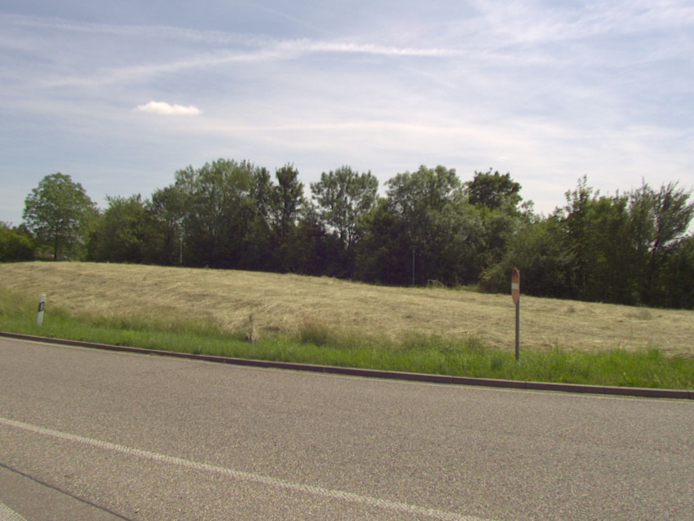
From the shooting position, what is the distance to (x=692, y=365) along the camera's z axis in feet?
29.8

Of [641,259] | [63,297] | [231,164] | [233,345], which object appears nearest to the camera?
[233,345]

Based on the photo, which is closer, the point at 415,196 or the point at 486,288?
the point at 486,288

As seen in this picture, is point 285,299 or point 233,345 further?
point 285,299

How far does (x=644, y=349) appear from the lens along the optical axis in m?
11.1

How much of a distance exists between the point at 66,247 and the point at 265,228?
2647cm

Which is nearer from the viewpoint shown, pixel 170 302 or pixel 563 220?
pixel 170 302

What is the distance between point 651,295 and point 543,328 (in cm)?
2428

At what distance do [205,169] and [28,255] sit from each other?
2441cm

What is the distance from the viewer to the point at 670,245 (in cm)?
3553

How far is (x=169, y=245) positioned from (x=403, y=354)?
64.0 meters

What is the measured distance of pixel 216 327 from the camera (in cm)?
1422

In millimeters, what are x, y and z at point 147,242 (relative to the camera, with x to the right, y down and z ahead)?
(-28289, -2517, 78127)

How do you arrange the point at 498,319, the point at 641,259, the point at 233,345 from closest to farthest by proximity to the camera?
1. the point at 233,345
2. the point at 498,319
3. the point at 641,259

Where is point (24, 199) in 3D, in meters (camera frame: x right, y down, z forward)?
(-37.39, -6.83, 63.08)

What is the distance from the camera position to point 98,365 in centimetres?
970

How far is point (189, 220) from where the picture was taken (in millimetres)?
59538

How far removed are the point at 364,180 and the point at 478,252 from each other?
12.4 metres

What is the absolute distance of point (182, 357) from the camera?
10250 mm

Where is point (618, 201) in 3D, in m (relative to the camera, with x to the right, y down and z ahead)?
(17.42, -3.66, 37.73)

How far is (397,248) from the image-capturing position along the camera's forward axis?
45101 millimetres

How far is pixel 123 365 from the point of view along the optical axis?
9917 mm

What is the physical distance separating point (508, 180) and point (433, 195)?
65.4ft
